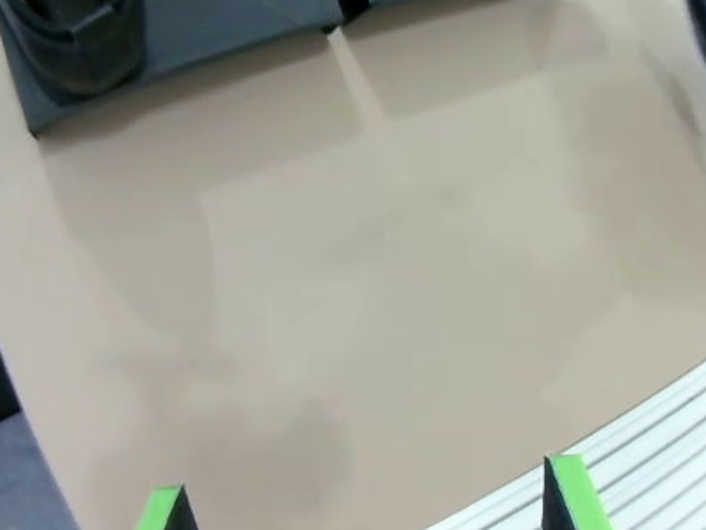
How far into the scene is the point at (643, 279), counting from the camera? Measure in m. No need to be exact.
0.48

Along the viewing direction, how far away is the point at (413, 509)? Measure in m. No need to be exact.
0.42

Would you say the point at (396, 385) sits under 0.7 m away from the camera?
yes

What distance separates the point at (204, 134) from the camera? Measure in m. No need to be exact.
0.43

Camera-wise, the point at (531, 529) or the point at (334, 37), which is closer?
point at (334, 37)

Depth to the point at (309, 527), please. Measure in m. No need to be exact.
0.41

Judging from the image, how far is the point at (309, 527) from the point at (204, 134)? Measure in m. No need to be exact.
0.28

